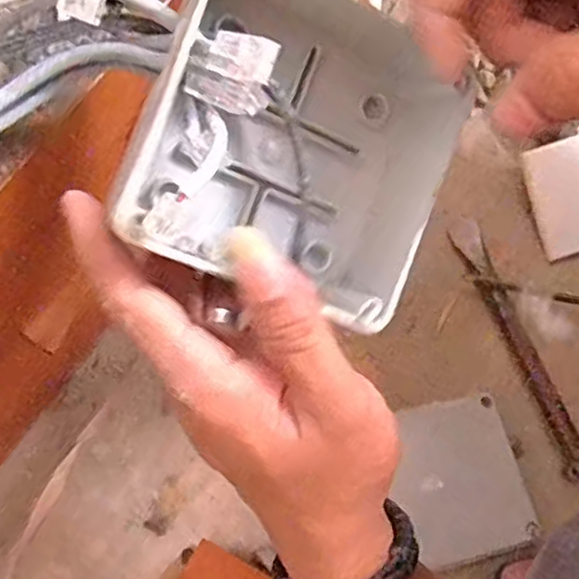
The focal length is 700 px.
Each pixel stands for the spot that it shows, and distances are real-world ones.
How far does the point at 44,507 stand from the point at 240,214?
1.031ft

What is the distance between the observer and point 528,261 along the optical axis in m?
0.540

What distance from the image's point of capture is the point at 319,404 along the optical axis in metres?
0.228

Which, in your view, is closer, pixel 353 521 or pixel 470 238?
pixel 353 521

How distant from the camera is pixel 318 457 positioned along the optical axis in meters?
0.231

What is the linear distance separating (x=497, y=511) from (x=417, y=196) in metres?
0.275

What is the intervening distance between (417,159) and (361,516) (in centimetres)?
14.5

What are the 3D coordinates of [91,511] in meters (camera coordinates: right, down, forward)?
(-0.136, 0.152, 0.477)

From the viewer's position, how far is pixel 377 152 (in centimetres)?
28.6

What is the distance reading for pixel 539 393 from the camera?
50.5 centimetres

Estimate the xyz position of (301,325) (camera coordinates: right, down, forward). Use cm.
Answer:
(0.4, 1.2, 22.5)

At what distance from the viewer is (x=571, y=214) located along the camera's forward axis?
1.798 ft

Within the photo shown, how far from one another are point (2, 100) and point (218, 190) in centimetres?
8.1

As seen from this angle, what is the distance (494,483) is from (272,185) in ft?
1.018

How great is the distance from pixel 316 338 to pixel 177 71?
96 millimetres

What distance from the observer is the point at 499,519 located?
1.542 ft

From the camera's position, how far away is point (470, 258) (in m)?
0.533

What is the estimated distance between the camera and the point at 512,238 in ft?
1.772

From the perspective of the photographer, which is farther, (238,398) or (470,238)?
(470,238)

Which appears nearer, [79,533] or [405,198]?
[405,198]

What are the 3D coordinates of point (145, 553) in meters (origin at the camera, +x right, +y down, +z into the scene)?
(-0.098, 0.180, 0.474)

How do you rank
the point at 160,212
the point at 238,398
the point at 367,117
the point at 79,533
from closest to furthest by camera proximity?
the point at 160,212
the point at 238,398
the point at 367,117
the point at 79,533

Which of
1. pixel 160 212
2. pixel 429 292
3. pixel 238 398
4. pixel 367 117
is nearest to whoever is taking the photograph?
pixel 160 212
